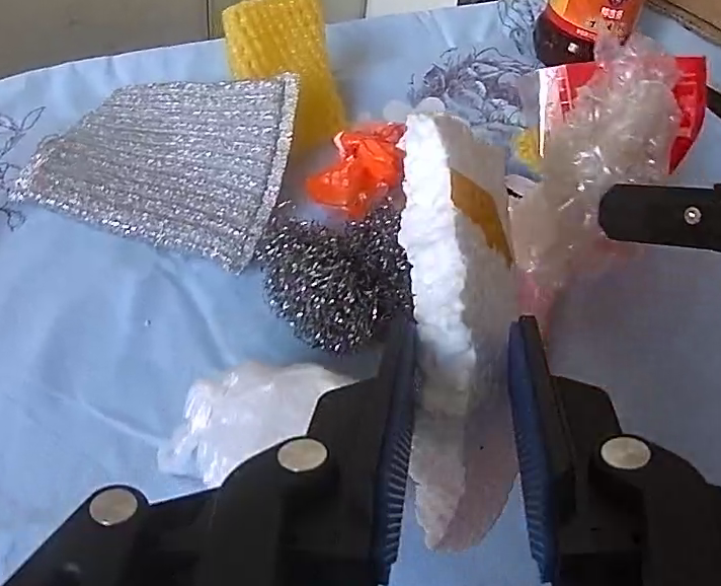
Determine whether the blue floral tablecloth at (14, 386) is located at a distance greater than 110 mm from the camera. yes
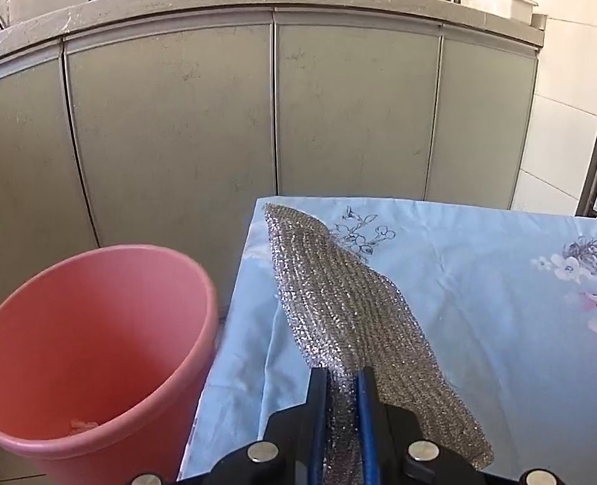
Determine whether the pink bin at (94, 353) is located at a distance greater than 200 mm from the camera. yes
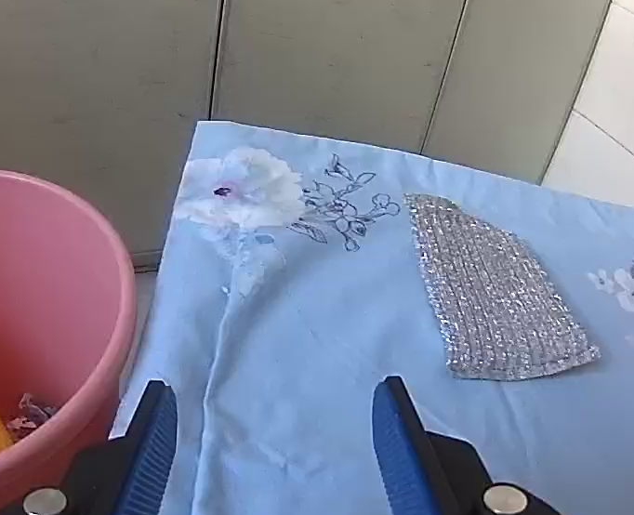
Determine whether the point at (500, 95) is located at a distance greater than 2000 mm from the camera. no
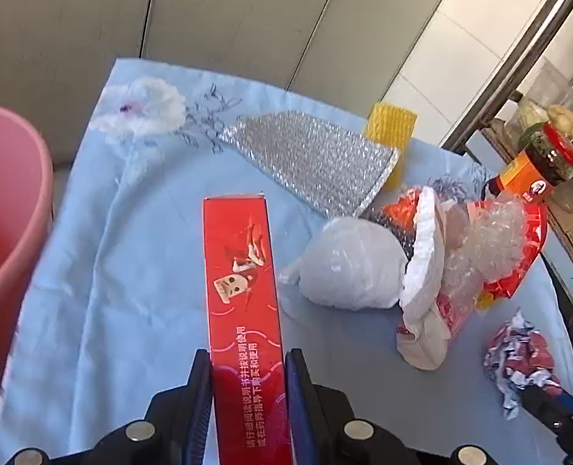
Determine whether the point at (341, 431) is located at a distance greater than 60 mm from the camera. yes
